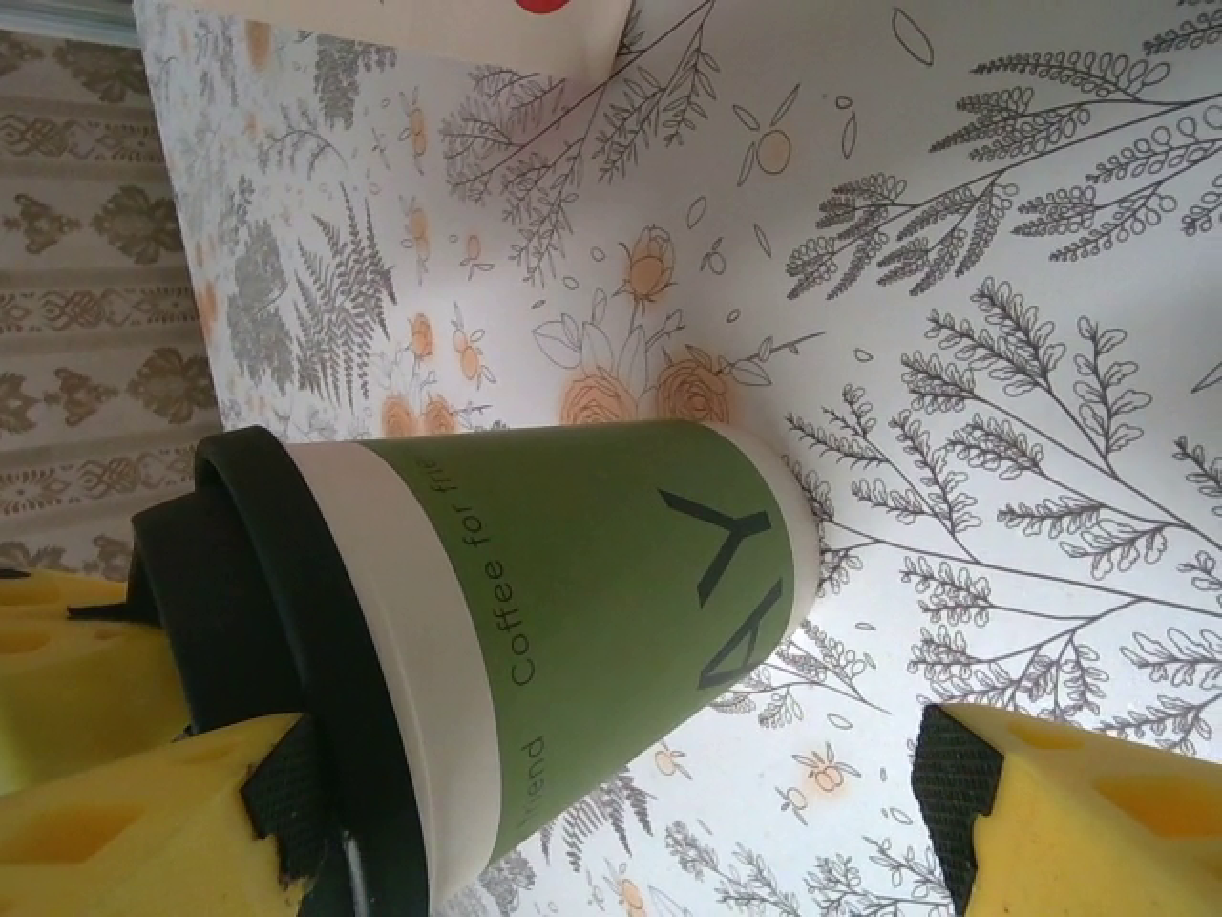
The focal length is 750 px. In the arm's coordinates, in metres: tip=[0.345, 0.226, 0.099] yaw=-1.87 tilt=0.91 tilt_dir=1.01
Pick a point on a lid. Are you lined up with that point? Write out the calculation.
Lid: pixel (340, 660)
Where the gripper would land, going straight down: (966, 569)
Gap right in the picture ≈ -0.024 m
Gap up in the picture ≈ 0.010 m, ignoring height (the point only appears below the landing spot because of the viewpoint)
Picture right, in the arm's axes = (cos(yaw), sin(yaw)) = (cos(-1.87), sin(-1.87)) = (-0.295, -0.956)
Picture up, in the arm's axes = (-sin(yaw), cos(yaw)) = (0.956, -0.295)
Move = gap right * picture right + gap up * picture up = -0.024 * (-0.295, -0.956) + 0.010 * (0.956, -0.295) = (0.017, 0.020) m
Goal = tip + move = (0.345, 0.226) + (0.017, 0.020) = (0.362, 0.246) m
Distance to move = sqrt(0.017^2 + 0.020^2) = 0.026 m
Lined up (within 0.02 m)? 0.026 >= 0.02, so no
